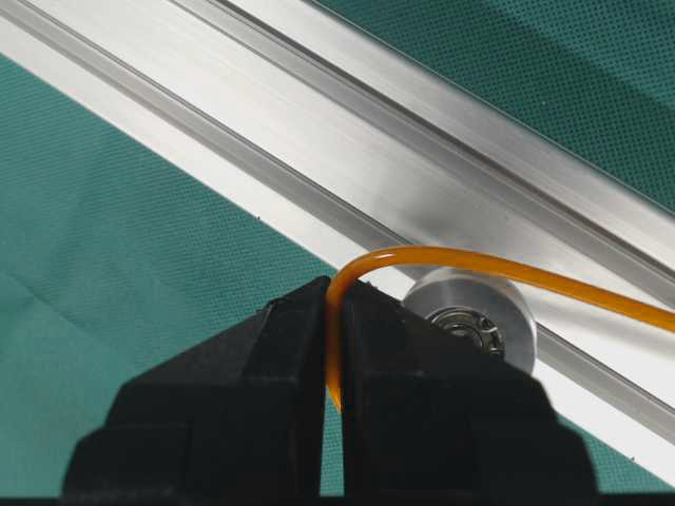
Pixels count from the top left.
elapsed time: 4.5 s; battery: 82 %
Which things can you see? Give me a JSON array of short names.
["orange band", "silver pulley", "metal rails", "green textured surface", "black gripper fingers"]
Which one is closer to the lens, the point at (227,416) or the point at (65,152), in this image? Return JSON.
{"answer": "point at (227,416)"}
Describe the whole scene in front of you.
Silvery metal rails run diagonally across a green textured surface. My black gripper fingers are at the bottom, with an orange cord-like band bending over between them and stretching off to the right. A round silver pulley with a bearing in its centre sits just beside the fingers.
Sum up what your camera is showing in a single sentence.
My black gripper fingers hold an orange band next to a silver pulley, with metal rails and a green surface behind.
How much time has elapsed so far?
4.5 s
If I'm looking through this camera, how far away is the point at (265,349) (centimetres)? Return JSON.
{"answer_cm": 9.8}
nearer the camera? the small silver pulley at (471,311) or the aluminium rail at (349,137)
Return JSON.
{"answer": "small silver pulley"}
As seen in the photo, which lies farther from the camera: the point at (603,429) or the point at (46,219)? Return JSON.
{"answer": "point at (46,219)"}
